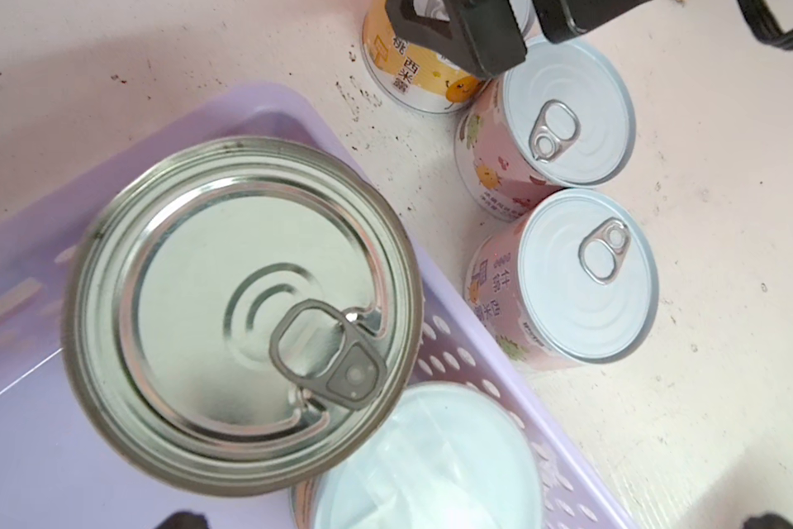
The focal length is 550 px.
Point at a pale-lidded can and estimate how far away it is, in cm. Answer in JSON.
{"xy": [242, 307], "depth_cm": 14.2}
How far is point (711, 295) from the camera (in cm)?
35.1
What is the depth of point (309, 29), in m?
0.287
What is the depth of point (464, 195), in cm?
30.0
